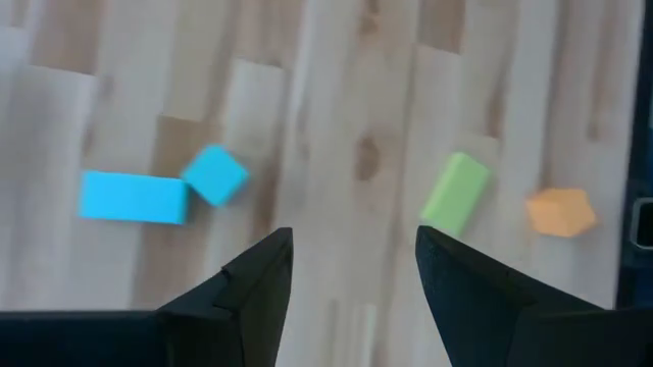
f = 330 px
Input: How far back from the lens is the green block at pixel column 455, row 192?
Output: Roughly 10in
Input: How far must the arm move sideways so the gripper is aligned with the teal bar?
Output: Left by 5in
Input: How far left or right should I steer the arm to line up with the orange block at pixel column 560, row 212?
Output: Right by 7in
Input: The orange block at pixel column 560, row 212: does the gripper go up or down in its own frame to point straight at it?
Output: Down
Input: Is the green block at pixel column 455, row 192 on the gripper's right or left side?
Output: Right
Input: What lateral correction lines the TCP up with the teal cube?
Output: Left by 3in
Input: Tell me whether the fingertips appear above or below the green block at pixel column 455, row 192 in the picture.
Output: Below
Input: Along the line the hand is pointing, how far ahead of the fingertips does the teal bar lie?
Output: Roughly 4in
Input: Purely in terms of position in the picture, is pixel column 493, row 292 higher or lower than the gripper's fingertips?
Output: Lower
